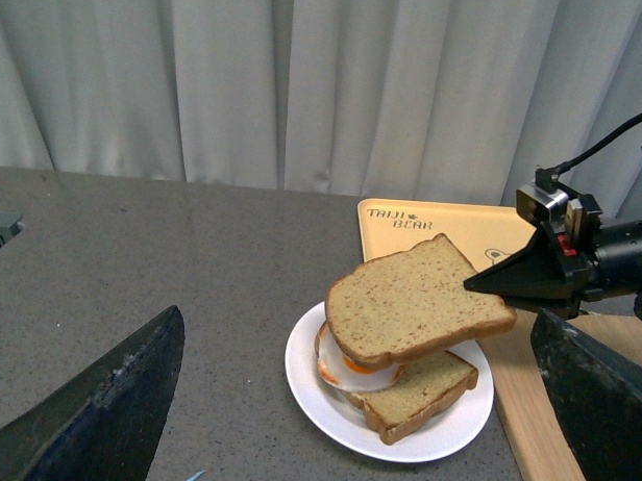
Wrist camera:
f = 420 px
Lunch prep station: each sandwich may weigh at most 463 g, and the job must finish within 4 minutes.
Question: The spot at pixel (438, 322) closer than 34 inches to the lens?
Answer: yep

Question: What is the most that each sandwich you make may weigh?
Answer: Each sandwich may weigh at most 463 g.

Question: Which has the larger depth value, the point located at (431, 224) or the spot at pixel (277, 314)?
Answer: the point located at (431, 224)

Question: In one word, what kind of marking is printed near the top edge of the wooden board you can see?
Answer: Lettering

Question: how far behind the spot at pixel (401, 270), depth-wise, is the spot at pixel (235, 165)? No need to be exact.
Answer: about 14 inches

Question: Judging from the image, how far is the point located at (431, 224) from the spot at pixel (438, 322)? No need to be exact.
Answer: about 15 inches

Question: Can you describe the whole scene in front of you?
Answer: A dark grey table stands in front of a pale grey curtain. A white plate holds slices of bread and what looks like a fried egg, with a light wooden board beside it. A black robotic gripper reaches in from the right by the upper slice, and two dark fingers show at the lower edges of the view.

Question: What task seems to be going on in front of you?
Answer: Assembling a sandwich

